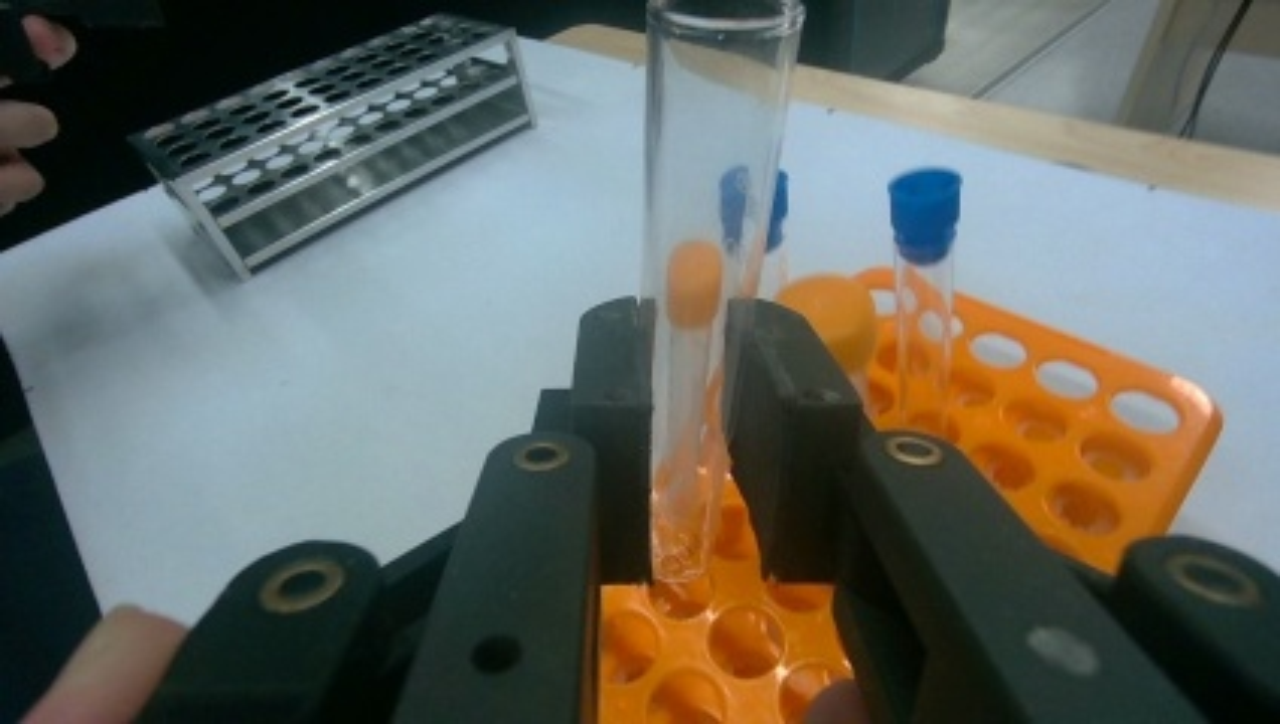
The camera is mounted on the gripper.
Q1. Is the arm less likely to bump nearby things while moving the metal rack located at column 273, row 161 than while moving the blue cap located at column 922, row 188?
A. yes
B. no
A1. B

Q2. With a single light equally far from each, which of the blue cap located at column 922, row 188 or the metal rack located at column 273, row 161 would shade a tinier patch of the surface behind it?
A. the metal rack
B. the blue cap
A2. B

